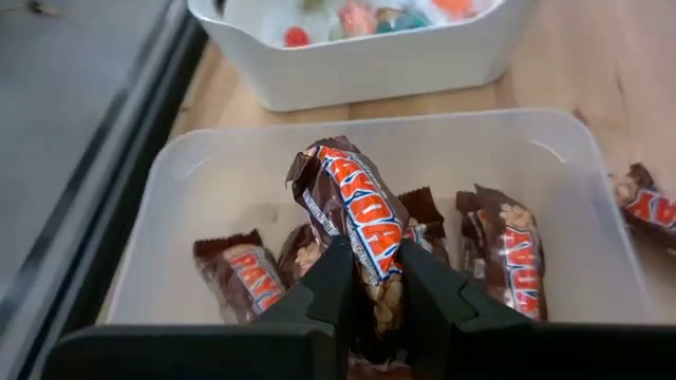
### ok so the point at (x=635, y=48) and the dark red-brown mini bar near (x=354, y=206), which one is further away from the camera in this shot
point at (x=635, y=48)

